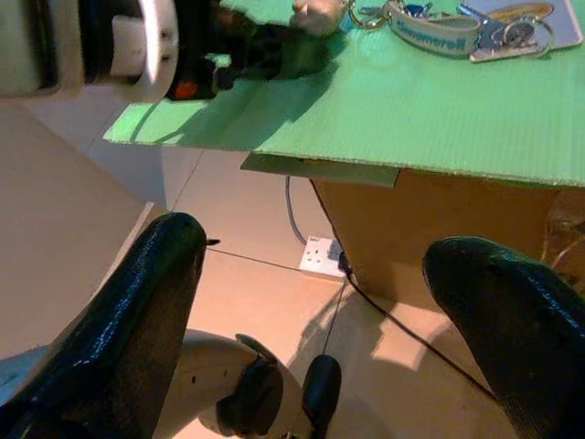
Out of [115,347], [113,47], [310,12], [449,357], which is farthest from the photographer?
[449,357]

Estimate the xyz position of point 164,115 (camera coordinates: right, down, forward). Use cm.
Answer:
(-9.5, -7.7, 27.2)

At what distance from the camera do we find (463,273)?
85mm

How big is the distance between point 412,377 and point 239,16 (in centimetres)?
64.4

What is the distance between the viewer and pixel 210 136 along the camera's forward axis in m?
0.239

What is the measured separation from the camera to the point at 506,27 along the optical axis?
20.0 centimetres

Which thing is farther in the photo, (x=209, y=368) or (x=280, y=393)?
(x=280, y=393)

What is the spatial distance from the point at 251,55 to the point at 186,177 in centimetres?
88.8

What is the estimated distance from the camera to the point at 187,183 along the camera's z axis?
1.014m

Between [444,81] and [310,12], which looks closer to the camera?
[444,81]

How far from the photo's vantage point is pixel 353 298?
0.727m

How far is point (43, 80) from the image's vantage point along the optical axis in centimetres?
13.9

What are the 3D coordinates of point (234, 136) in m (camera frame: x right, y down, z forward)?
(-0.036, -0.052, 0.232)

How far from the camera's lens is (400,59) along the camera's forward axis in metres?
0.219

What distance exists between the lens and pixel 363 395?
66.1 cm

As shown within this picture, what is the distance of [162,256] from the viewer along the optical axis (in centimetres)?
7.5

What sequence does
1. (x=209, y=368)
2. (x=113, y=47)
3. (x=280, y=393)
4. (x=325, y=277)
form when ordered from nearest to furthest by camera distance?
(x=113, y=47) < (x=209, y=368) < (x=280, y=393) < (x=325, y=277)

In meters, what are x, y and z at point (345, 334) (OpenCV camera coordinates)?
(0.103, 0.221, 0.708)

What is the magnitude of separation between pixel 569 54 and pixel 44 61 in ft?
0.778

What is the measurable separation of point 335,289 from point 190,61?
2.050 ft

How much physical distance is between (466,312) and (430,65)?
0.170 meters

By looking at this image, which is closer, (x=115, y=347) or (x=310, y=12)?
(x=115, y=347)
